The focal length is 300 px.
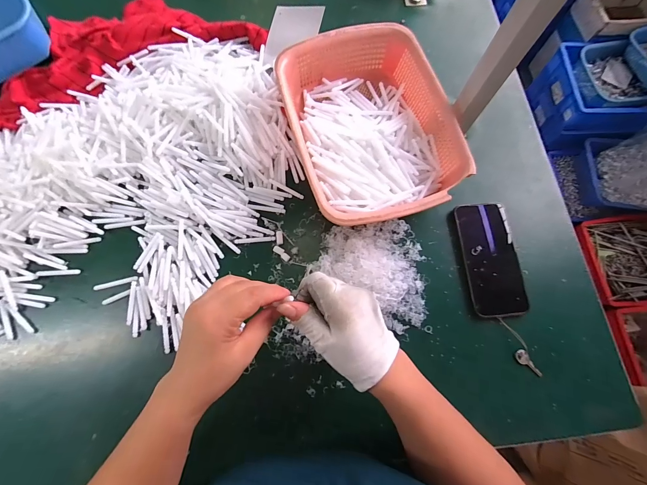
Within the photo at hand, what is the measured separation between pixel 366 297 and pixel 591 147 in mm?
1211

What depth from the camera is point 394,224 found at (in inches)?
16.98

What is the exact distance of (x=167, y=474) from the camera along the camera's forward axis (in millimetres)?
281

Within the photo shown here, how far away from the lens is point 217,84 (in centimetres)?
45.8

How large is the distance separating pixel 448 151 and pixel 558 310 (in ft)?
0.871

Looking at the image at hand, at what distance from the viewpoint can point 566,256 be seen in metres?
0.417

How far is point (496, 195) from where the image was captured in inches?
17.38

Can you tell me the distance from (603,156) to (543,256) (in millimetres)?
943

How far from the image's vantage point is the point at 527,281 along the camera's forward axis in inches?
15.95

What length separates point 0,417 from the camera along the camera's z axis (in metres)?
0.380

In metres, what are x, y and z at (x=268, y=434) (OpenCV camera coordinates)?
(-0.068, 0.238, 0.374)

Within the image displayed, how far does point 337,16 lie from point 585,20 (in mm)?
1009

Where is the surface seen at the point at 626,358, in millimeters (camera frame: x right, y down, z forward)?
(913, 350, 885)

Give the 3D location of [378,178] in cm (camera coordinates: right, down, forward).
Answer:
(7.8, -9.0, 41.3)

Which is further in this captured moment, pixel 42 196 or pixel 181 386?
pixel 42 196

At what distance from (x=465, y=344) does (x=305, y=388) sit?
21.8 centimetres

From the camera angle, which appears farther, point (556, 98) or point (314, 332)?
point (556, 98)

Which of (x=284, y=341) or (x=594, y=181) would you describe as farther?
(x=594, y=181)

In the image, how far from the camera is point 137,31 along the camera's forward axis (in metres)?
0.504

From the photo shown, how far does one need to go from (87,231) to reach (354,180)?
391 millimetres

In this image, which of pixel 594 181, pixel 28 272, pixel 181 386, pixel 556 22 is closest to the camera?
pixel 181 386

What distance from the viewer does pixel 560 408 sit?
372 millimetres

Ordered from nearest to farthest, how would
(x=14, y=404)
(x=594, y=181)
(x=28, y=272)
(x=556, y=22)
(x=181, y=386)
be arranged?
(x=181, y=386) → (x=14, y=404) → (x=28, y=272) → (x=594, y=181) → (x=556, y=22)
